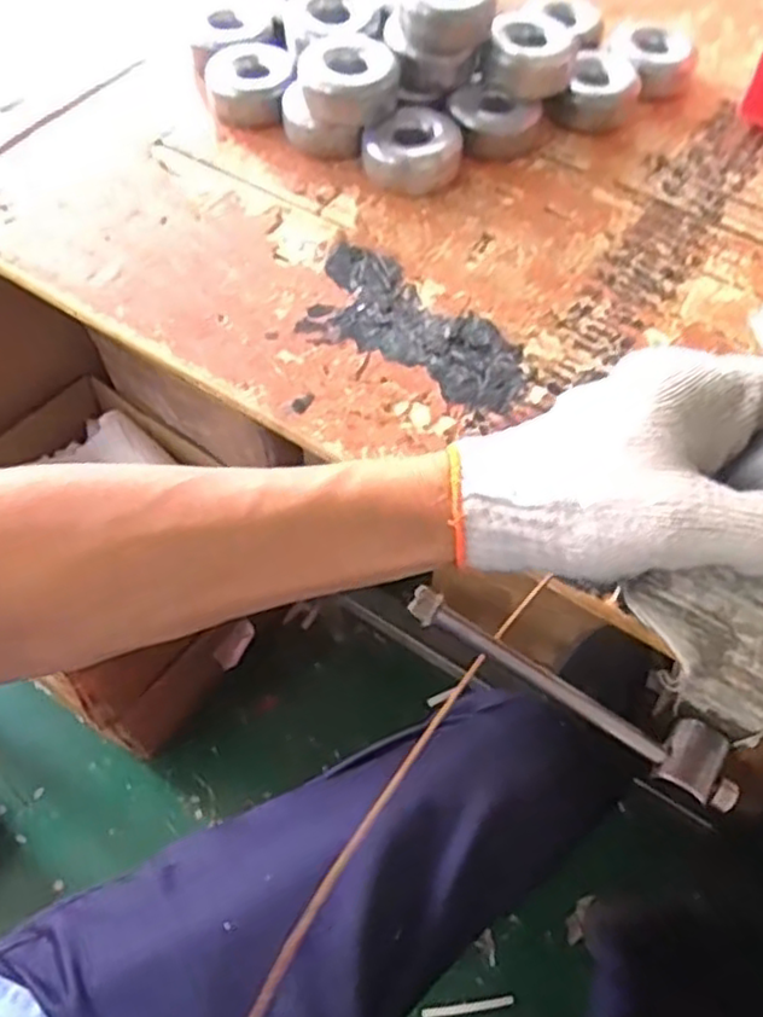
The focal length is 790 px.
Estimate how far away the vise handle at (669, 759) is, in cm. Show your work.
Endpoints: (413, 596), (737, 786)
Actual size ~ 15.6 cm
Size in the image = sqrt((737 - 413)**2 + (786 - 596)**2) = 376 px
Distance = focal length * actual size / size in the image = 790 * 15.6 / 376 = 32.8 cm
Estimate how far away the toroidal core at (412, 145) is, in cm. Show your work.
Endpoints: (360, 149), (463, 149)
Actual size ~ 7.6 cm
Size in the image = 463 - 360 = 103 px
Distance = focal length * actual size / size in the image = 790 * 7.6 / 103 = 58.3 cm
